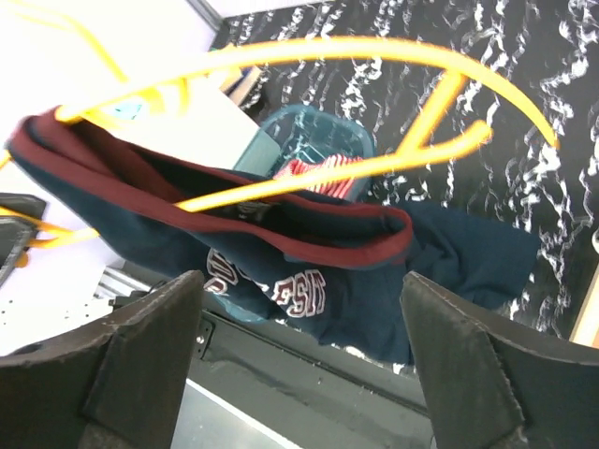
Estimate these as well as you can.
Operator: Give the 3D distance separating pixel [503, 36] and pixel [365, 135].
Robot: I get 0.290 meters.
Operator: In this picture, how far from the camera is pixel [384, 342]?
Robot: 0.513 meters from the camera.
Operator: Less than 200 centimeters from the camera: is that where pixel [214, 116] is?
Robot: yes
